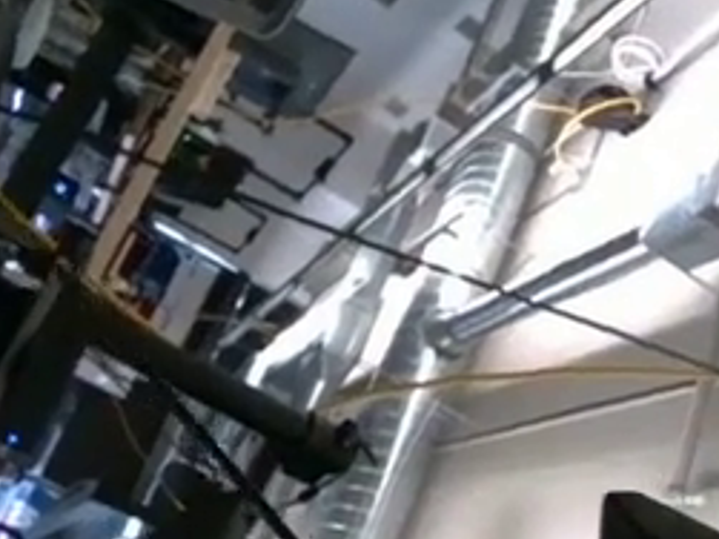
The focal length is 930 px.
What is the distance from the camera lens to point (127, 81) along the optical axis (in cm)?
349.6

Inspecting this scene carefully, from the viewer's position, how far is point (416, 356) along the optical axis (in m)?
5.135

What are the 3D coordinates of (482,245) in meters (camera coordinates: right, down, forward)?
(0.677, -0.122, 5.218)

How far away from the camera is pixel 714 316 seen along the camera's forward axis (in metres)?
3.709

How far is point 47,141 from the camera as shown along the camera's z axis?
3288 mm

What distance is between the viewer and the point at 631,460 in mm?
3517

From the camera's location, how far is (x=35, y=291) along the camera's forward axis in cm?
99.7

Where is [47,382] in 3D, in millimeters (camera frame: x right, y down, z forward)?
(-332, 121, 969)

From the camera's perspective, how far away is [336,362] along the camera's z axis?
5173 mm

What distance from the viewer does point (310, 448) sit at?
1.138 m

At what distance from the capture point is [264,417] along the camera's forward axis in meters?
1.133
